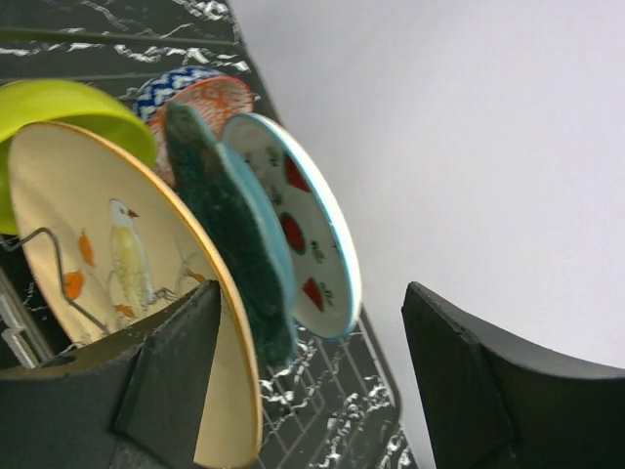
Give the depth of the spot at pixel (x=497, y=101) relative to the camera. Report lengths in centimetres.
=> 39.3 centimetres
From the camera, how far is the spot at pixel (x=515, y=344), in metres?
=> 0.083 metres
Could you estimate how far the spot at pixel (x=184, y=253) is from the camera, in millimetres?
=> 152 millimetres
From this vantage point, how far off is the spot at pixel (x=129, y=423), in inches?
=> 2.9 inches
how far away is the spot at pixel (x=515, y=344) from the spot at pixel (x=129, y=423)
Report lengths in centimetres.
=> 8.2 centimetres
